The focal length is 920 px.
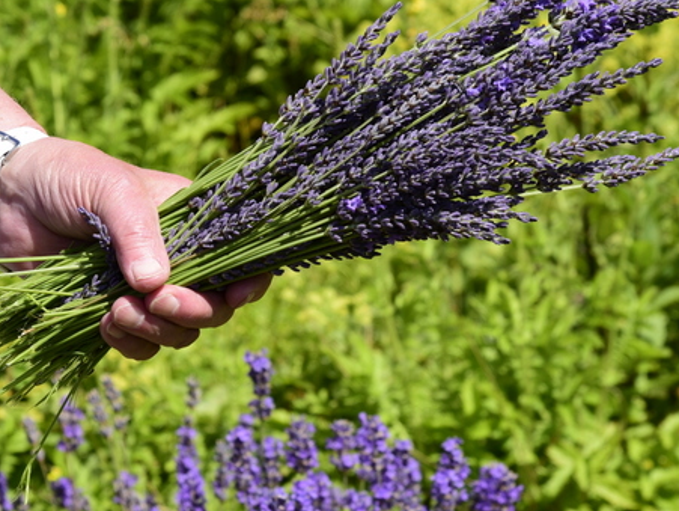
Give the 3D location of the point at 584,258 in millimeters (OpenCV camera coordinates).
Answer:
(882, 10, 3348)

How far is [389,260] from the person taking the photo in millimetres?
3256

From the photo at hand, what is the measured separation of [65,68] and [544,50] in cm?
300

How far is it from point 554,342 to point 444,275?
0.51m

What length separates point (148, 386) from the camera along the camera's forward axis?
2911 millimetres

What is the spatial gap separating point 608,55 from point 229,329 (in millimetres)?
1677

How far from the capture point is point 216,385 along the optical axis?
9.54 feet

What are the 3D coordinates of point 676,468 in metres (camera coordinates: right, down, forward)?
(0.97, 0.61, 2.69)

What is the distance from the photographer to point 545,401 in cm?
275

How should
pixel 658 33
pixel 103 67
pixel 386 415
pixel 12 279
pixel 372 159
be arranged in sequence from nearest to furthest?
pixel 372 159, pixel 12 279, pixel 386 415, pixel 658 33, pixel 103 67

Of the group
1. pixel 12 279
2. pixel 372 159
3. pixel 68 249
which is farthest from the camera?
pixel 12 279

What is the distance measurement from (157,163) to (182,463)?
86.8 inches

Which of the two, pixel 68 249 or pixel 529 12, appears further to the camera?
pixel 68 249

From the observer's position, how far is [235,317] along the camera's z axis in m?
3.41

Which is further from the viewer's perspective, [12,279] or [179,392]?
[179,392]

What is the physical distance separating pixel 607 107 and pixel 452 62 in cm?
174

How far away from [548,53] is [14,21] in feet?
10.6

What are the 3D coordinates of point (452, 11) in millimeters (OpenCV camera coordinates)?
(442, -956, 3609)

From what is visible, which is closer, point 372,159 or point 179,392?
point 372,159

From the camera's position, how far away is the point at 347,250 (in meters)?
1.54

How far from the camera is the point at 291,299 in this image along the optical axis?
338cm

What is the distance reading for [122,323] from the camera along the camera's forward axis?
1.55m

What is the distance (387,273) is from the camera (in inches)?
115
